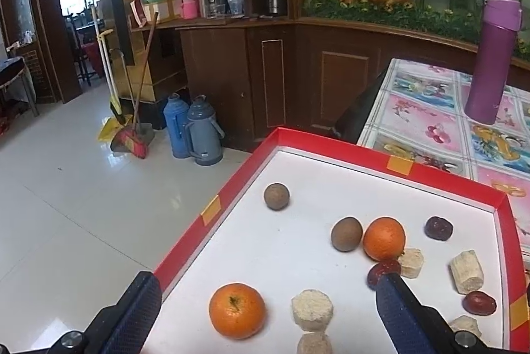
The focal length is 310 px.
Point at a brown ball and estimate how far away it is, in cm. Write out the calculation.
Location: (346, 234)
Opposite edges: (346, 217), (346, 251)
Span in pixels = 251 - 217 = 34 px
Real span: about 2.6 cm
Depth = focal length * real span / span in pixels = 310 * 2.6 / 34 = 23.7 cm
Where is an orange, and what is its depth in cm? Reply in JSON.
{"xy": [237, 309], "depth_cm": 17.1}
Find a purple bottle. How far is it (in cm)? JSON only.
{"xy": [502, 14], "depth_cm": 31.6}
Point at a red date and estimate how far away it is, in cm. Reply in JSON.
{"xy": [477, 302], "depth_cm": 18.4}
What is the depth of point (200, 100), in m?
1.555
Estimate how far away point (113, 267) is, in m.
1.191
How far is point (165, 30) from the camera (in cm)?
179.1
